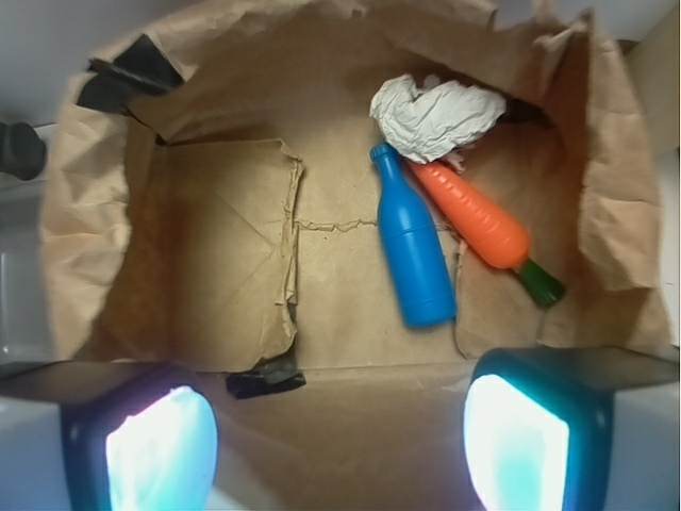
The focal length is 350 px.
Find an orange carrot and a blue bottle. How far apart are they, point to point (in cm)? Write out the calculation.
Orange carrot: at (475, 218), depth ≈ 20.0 cm
Blue bottle: at (413, 257), depth ≈ 19.9 cm
Difference across the image ≈ 4.2 cm
Depth difference = 20.0 − 19.9 = 0.1 cm
Total distance = √(difference across the image² + depth difference²) = √(4.2² + 0.1²) = 4.2 cm
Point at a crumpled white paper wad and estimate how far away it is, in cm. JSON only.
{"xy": [437, 111], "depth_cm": 18.0}
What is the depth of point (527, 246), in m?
0.196
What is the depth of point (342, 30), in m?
0.180
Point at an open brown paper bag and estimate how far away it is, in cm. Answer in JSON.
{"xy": [212, 276], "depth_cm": 23.1}
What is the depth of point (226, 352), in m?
0.226
